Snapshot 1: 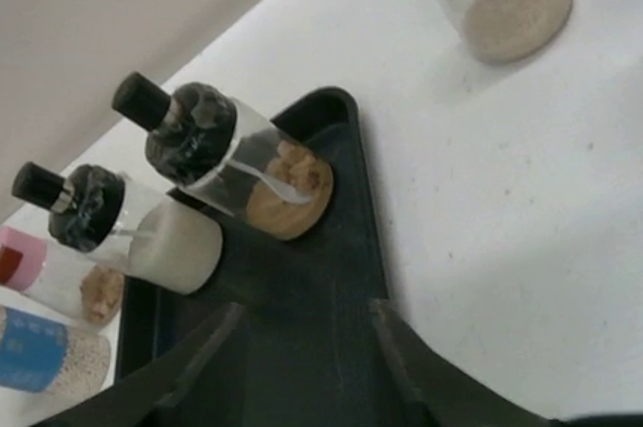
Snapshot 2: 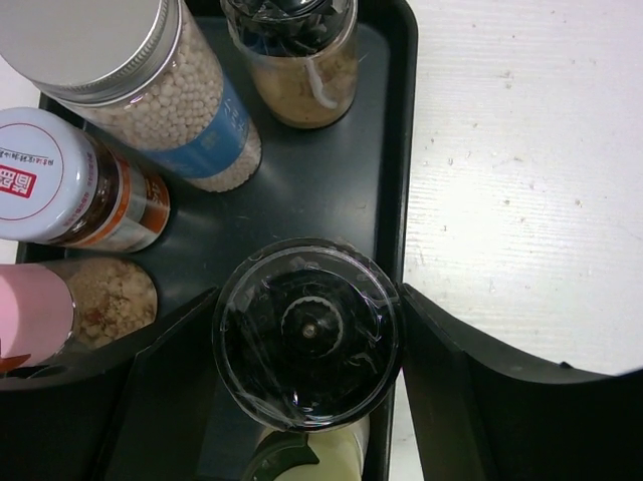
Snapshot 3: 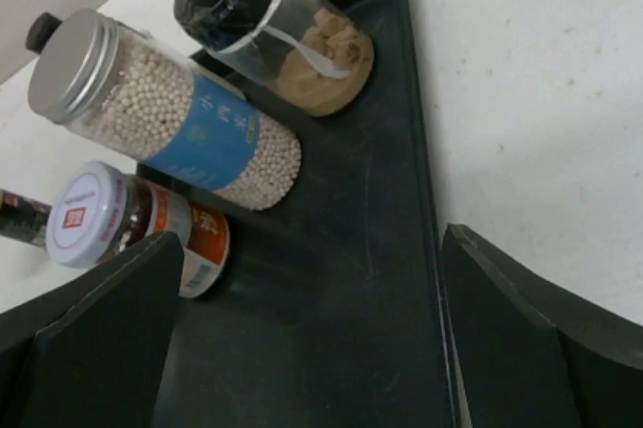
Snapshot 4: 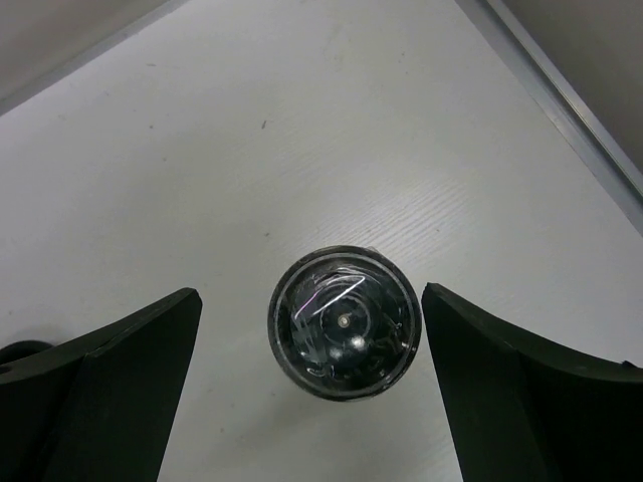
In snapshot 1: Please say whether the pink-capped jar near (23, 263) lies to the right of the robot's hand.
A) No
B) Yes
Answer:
A) No
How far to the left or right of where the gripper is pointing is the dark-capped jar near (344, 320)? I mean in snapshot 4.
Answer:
right 0.014 m
